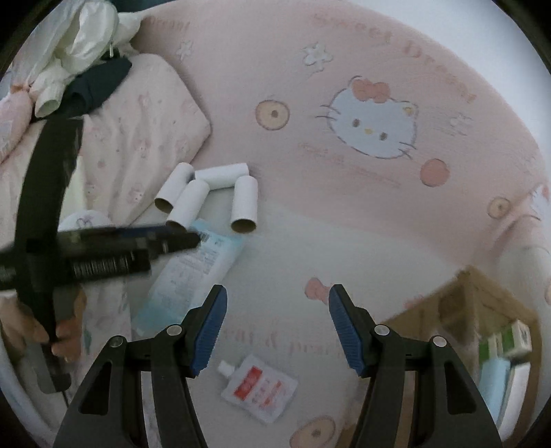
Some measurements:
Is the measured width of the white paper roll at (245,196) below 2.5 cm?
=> no
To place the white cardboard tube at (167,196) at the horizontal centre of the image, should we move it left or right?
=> right
